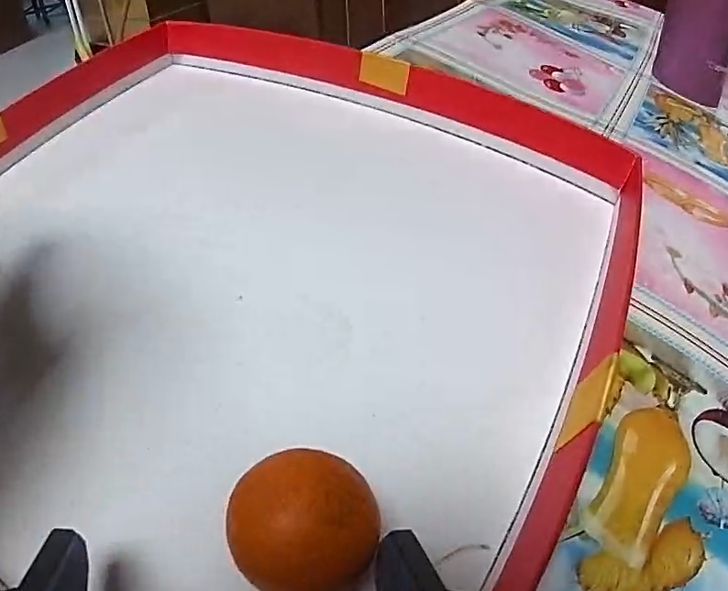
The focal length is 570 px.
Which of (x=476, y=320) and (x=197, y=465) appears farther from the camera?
(x=476, y=320)

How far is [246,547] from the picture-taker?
0.104 metres

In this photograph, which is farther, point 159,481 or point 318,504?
point 159,481

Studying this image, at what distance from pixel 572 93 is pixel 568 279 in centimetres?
20.5

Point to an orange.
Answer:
[302,523]

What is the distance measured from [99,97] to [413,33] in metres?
0.215

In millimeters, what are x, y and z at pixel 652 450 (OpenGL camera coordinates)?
(94, -43, -158)

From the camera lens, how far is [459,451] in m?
0.147

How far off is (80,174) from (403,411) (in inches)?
6.72

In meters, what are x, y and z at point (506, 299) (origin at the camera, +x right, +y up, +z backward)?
(0.049, 0.000, -0.188)

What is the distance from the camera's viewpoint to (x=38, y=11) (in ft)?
9.975

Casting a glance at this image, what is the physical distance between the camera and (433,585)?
8.9 cm

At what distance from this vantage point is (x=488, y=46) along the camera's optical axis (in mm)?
375

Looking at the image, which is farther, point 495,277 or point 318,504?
point 495,277

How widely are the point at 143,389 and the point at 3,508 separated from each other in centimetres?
5.2

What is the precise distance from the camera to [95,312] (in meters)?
0.165

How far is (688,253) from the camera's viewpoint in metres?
0.233

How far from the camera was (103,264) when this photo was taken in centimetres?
18.1

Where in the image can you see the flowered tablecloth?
(722,272)
